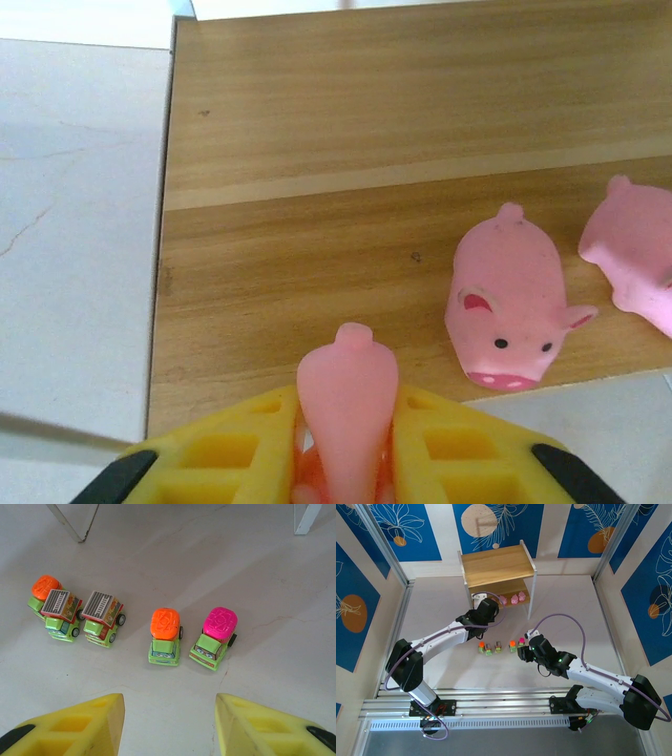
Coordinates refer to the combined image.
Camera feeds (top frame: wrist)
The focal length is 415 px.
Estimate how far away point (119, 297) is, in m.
0.300
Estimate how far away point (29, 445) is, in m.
0.250
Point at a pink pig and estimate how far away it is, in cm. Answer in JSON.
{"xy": [346, 382], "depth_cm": 8.0}
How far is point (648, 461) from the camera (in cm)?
25.2
